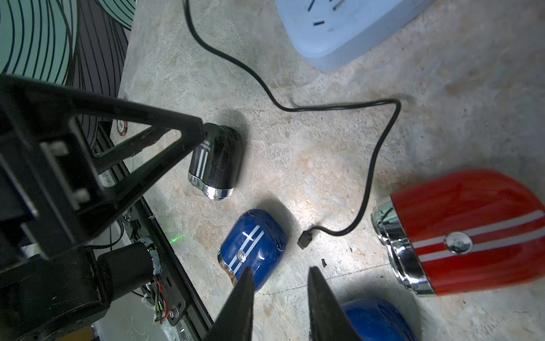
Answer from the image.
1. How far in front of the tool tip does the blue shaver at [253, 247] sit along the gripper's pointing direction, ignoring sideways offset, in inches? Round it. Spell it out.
Two inches
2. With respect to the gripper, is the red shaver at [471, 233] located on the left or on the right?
Right
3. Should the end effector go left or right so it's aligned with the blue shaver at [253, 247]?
Left
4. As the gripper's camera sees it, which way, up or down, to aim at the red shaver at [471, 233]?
Up
